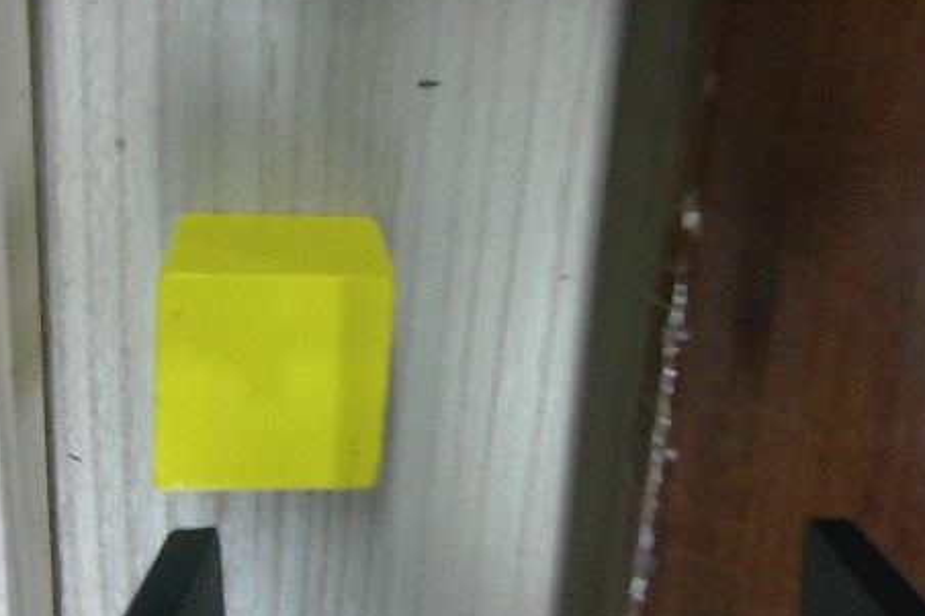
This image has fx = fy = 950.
Which direction, left or right, aligns the end effector with the small bright yellow cube at (273, 303)?
left

How far past the fingertips, in the pointing direction, is the small bright yellow cube at (273, 303), in inches?
1.5 inches

